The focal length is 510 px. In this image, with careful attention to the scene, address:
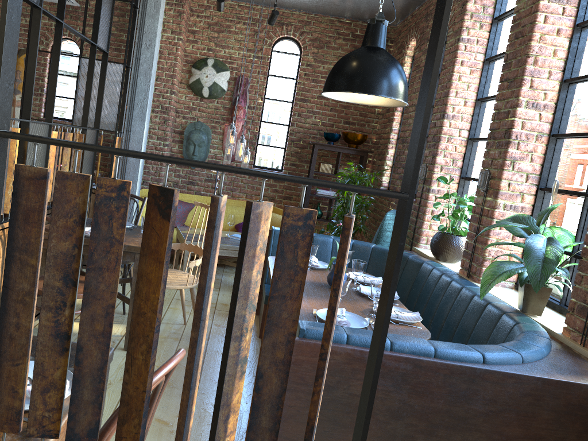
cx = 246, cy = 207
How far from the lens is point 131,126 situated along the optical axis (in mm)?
5252

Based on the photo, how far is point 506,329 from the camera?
8.45 ft

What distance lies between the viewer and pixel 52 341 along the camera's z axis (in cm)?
92

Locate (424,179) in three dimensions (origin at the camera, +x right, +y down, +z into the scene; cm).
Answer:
(162, -25, 460)

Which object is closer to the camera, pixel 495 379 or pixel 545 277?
pixel 495 379

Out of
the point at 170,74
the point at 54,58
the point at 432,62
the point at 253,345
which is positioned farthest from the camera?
the point at 170,74

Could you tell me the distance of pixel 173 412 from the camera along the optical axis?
273 centimetres

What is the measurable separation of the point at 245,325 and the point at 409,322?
80.4 inches

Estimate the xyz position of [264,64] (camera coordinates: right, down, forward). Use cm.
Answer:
(24, -188, 664)

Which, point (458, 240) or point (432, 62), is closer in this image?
point (432, 62)

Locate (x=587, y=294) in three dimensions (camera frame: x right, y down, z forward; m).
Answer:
(1.56, 0.40, 2.31)

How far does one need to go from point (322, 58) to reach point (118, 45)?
2.68 metres

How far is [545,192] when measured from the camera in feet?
10.6

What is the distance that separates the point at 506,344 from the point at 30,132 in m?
2.82

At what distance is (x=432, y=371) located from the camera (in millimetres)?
1907

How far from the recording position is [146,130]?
5336mm

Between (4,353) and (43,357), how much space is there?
0.23ft

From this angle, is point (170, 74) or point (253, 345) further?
point (170, 74)

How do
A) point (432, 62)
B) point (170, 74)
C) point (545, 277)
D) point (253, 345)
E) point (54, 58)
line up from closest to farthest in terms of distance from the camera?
1. point (432, 62)
2. point (545, 277)
3. point (54, 58)
4. point (253, 345)
5. point (170, 74)

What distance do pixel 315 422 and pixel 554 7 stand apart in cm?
328

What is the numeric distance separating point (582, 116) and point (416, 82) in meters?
2.49

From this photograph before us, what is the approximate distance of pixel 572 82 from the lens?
3138 millimetres

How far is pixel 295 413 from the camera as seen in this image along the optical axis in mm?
1932
